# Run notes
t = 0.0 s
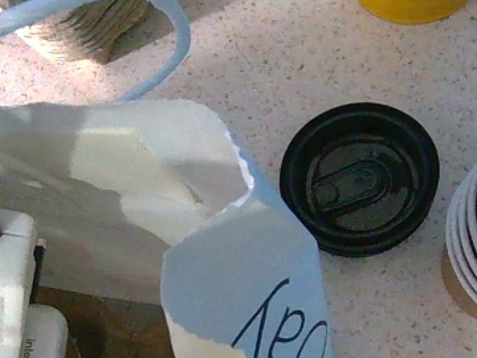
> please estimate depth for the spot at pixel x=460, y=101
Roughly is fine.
approx. 35 centimetres
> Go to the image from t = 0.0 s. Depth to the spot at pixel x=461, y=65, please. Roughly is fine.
approx. 36 centimetres
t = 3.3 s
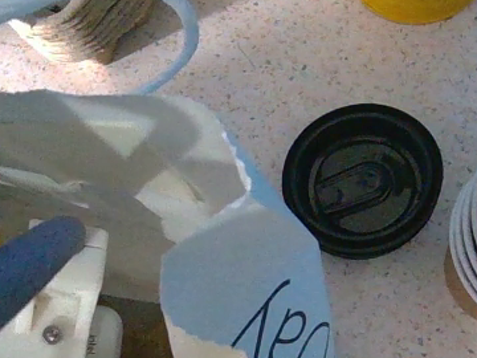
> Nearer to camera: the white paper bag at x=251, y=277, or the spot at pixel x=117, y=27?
the white paper bag at x=251, y=277
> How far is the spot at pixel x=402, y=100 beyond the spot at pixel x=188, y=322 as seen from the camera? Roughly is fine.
approx. 27 centimetres
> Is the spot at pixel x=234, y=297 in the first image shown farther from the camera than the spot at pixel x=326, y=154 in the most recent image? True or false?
false
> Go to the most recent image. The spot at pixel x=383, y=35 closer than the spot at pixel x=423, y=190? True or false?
false
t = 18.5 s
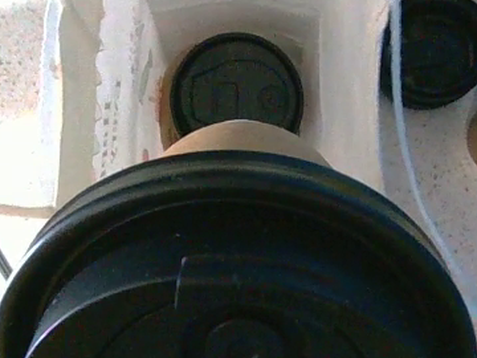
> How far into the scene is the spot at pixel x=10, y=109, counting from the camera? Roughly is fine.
approx. 45 centimetres
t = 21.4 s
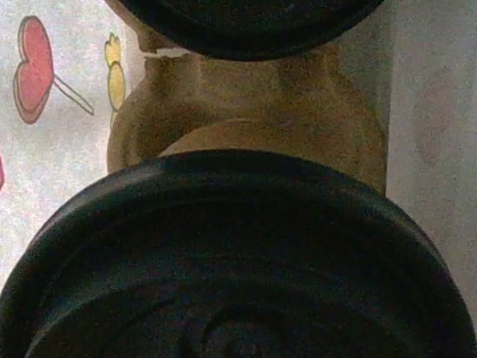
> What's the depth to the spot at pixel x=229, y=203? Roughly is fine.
approx. 8 centimetres
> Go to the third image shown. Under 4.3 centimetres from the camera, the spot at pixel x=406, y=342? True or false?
false
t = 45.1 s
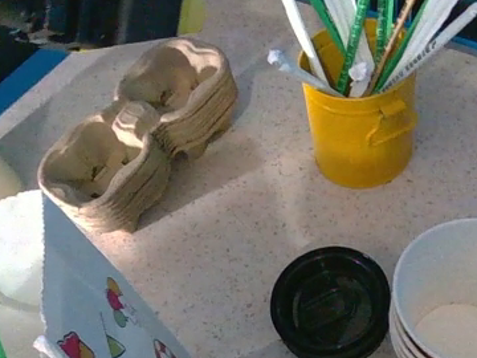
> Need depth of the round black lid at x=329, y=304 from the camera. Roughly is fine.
approx. 39 centimetres
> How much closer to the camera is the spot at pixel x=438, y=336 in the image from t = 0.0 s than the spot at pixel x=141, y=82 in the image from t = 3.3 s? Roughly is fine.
10 centimetres
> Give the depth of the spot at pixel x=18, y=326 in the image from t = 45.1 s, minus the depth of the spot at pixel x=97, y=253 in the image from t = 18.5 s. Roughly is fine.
17 centimetres
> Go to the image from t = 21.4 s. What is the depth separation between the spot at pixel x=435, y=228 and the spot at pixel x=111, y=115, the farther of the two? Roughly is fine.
approx. 6 centimetres
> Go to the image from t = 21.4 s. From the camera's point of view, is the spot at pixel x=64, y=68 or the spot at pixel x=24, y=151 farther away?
the spot at pixel x=64, y=68
